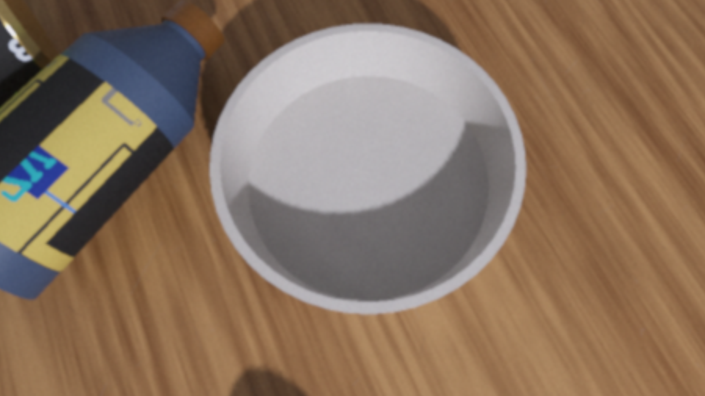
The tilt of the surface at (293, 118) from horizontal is 0 degrees.
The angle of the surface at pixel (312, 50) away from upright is 9 degrees.
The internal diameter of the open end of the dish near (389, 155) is 13.9 centimetres.
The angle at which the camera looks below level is 71 degrees.
